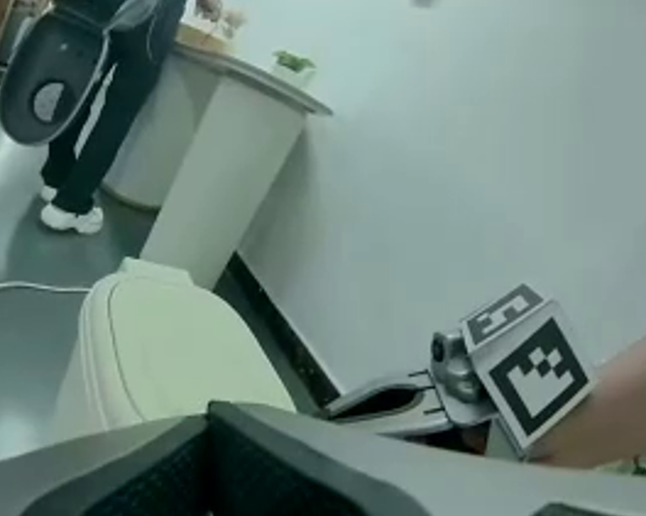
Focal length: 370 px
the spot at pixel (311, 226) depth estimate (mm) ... 1356
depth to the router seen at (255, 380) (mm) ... not in view
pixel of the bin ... (143, 343)
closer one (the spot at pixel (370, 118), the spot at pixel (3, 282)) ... spot at pixel (3, 282)
